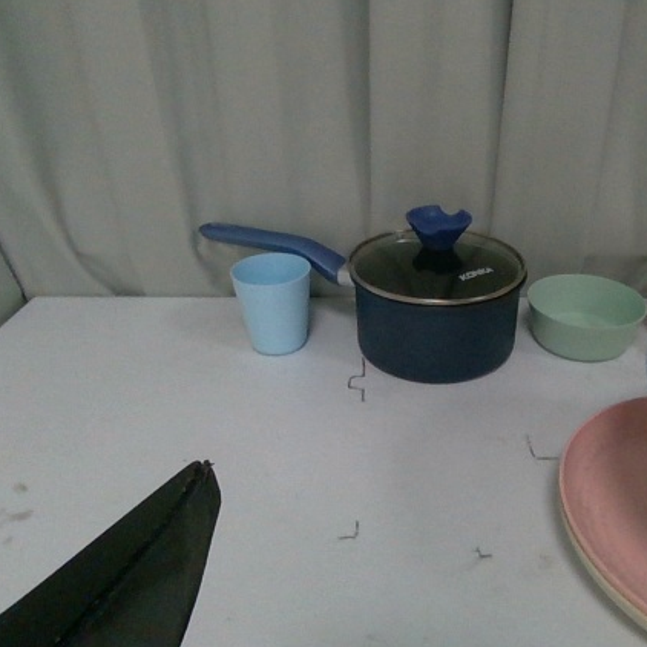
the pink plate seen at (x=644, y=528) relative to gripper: right 16 cm, then down 24 cm, then forward 21 cm
